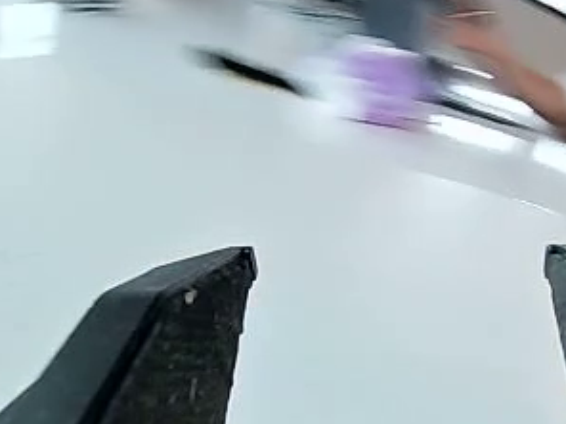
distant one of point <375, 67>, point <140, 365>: Point <375, 67>.
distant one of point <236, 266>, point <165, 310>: Point <236, 266>.
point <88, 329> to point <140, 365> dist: 9 millimeters.
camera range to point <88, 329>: 73 millimeters.
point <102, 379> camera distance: 65 millimeters.
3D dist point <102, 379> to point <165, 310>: 12 millimeters.
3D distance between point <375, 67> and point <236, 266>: 573 millimeters.
